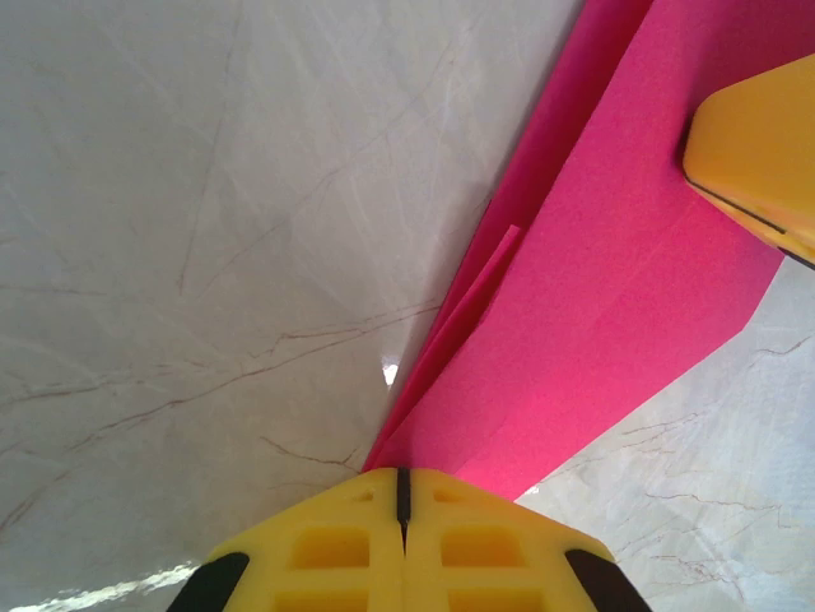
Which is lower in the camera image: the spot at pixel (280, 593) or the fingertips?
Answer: the spot at pixel (280, 593)
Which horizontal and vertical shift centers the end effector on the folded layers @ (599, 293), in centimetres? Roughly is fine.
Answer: right 4 cm and up 3 cm
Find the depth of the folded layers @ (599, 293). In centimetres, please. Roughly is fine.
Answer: 10 cm
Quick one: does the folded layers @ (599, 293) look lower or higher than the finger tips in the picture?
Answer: higher
